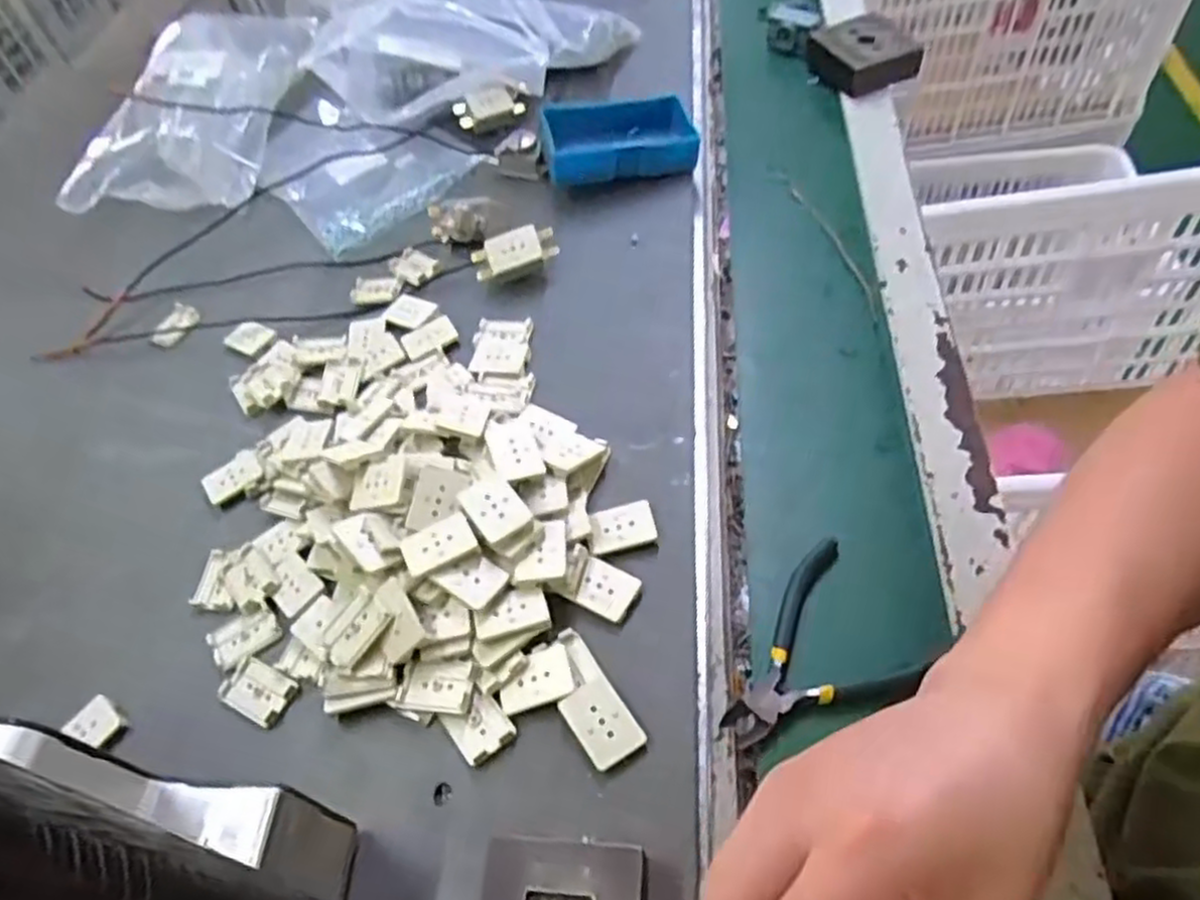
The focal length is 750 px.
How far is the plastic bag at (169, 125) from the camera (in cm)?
70.9
